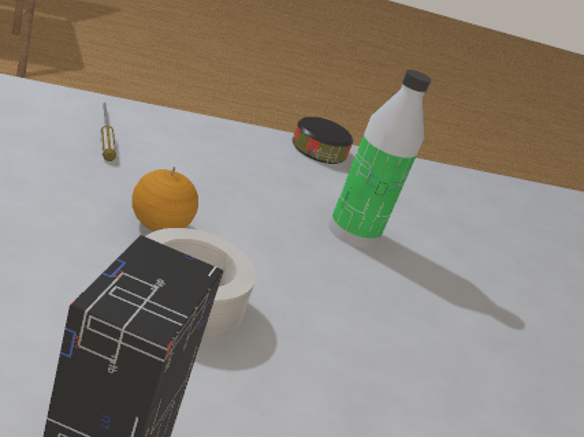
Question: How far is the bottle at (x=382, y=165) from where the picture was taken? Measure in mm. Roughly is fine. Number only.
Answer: 903

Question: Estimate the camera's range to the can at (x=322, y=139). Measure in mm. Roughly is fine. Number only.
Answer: 1117

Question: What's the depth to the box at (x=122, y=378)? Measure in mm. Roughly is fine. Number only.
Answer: 462

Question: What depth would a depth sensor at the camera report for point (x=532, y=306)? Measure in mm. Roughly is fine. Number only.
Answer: 965

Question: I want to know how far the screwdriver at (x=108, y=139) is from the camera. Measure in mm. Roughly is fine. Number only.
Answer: 958

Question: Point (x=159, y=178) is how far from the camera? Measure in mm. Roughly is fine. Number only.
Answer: 821

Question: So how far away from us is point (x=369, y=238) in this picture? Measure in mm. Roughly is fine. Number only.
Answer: 953

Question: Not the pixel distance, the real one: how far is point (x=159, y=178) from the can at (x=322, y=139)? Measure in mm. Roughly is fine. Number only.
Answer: 353

